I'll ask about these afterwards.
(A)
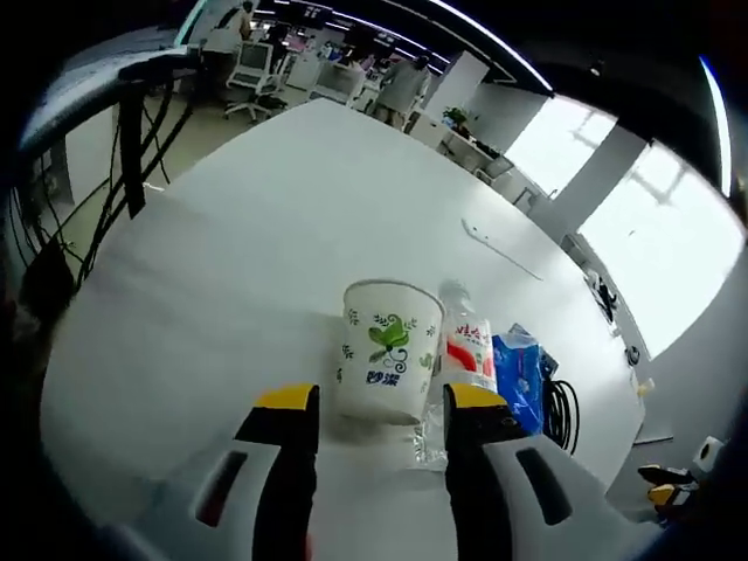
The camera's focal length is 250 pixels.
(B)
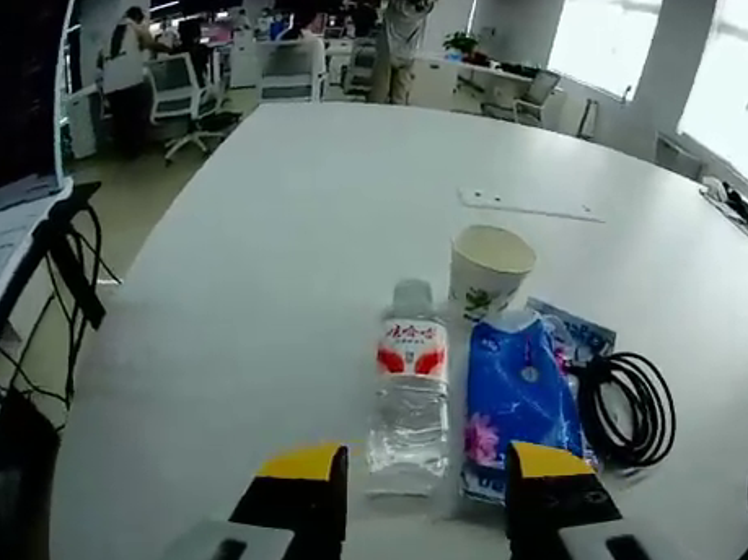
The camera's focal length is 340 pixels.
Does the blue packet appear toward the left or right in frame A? right
